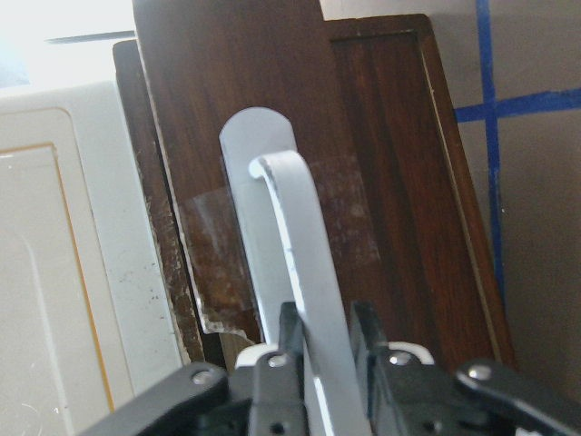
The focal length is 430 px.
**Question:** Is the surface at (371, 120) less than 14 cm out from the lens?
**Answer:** no

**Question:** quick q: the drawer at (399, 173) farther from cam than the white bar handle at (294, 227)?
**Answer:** yes

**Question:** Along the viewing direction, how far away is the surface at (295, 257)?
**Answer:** 13.7 cm

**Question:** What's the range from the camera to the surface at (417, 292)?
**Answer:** 26.7 cm

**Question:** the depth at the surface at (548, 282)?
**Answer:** 24.5 cm

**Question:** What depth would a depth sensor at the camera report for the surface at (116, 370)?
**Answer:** 22.5 cm

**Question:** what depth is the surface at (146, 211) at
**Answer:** 23.5 cm

